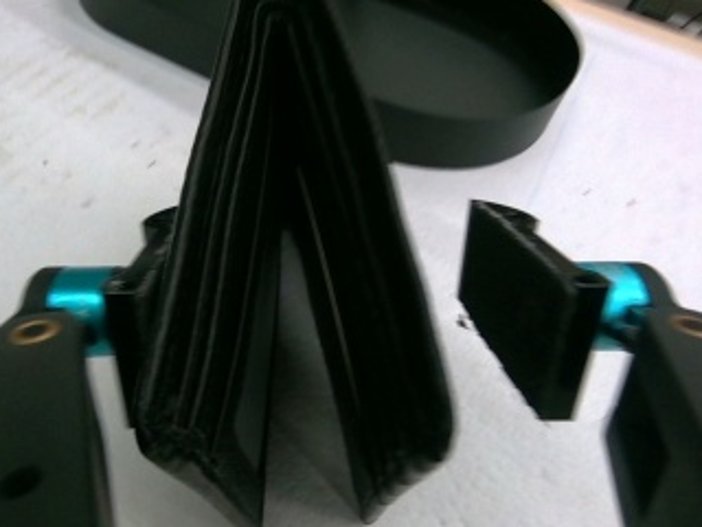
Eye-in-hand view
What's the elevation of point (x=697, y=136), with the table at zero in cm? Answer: 0.0
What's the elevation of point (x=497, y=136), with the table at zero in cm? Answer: 1.9
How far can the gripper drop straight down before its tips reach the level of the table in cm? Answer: 5.5
